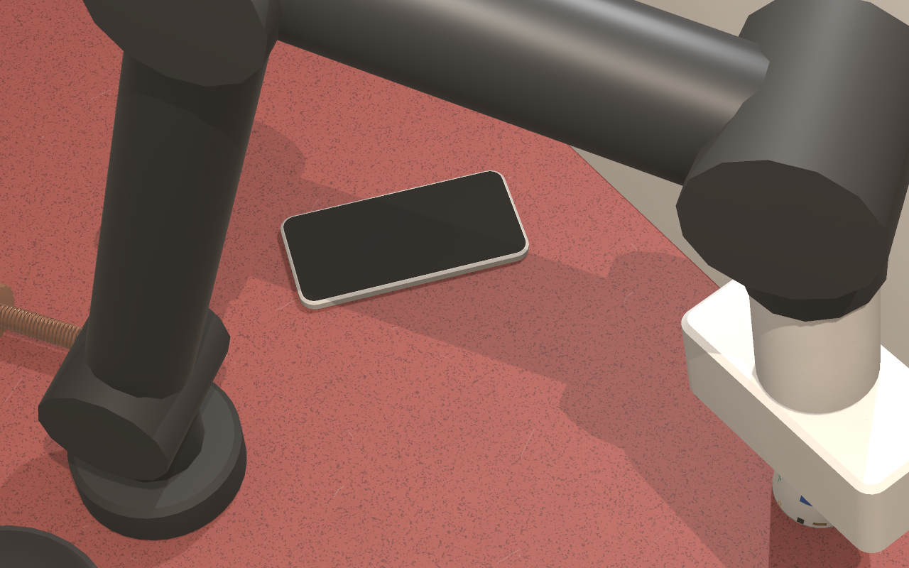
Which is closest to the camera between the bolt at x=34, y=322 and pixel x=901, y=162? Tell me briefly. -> The closer one is pixel x=901, y=162.
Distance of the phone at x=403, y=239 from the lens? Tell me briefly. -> Its depth is about 122.5 cm.
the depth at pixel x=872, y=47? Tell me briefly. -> Maybe 69.0 cm.
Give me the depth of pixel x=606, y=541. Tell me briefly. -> Roughly 110.4 cm.
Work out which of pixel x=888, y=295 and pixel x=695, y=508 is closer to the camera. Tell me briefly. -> Pixel x=695, y=508 is closer.
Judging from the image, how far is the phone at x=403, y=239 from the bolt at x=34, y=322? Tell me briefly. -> Estimated: 24.1 cm.
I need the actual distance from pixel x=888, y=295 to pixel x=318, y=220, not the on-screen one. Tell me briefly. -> That's roughly 41.6 cm.
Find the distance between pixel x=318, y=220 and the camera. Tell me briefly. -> The depth is 123.6 cm.
